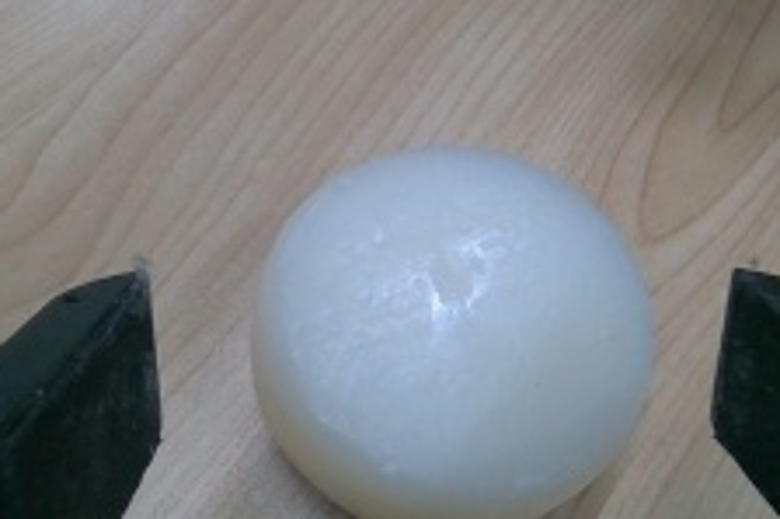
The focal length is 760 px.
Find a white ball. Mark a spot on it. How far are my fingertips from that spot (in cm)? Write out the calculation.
Where the fingertips would meet: at (423, 322), depth ≈ 11.4 cm
White ball: at (454, 339), depth ≈ 11.2 cm
Forward = object depth - fingertip depth = 11.2 - 11.4 = -0.2 cm
Right of the fingertips ≈ 0.5 cm
Down from the fingertips ≈ 0.3 cm
Straight-line distance = sqrt(forward^2 + right^2 + down^2) = sqrt((-0.2)^2 + 0.5^2 + 0.3^2) = 0.6 cm
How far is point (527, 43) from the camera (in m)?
0.191
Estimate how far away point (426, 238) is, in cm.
12.0
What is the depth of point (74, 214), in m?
0.166
